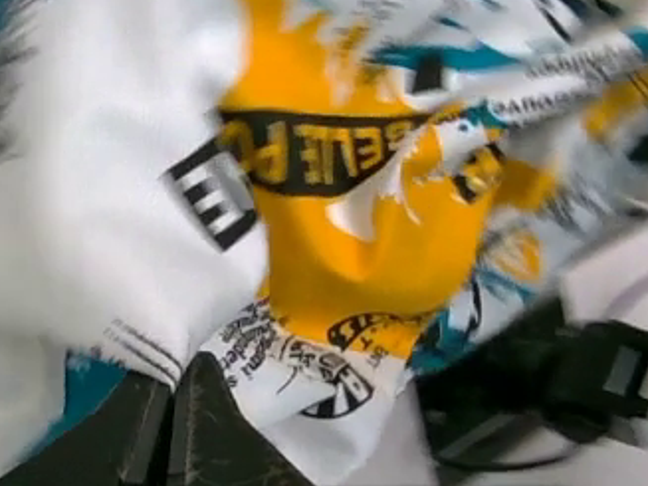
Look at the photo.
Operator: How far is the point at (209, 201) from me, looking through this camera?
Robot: approx. 14.5 cm
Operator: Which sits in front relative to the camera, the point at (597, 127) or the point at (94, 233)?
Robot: the point at (94, 233)
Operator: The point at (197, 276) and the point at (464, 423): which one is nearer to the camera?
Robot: the point at (197, 276)
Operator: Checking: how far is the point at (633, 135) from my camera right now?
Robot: approx. 20.6 cm
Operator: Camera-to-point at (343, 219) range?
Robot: approx. 17.4 cm
